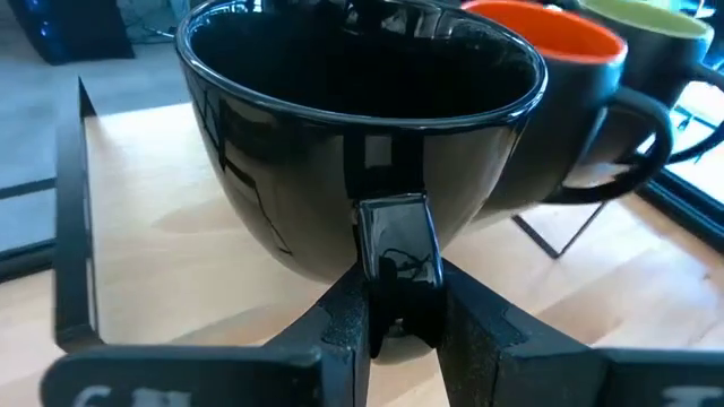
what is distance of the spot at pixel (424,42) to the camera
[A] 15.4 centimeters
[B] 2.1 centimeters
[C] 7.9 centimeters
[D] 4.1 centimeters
A
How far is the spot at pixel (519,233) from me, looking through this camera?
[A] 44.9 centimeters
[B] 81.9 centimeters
A
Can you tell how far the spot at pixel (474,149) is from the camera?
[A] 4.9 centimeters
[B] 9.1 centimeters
B
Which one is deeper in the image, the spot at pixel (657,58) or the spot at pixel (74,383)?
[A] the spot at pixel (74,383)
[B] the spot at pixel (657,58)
B
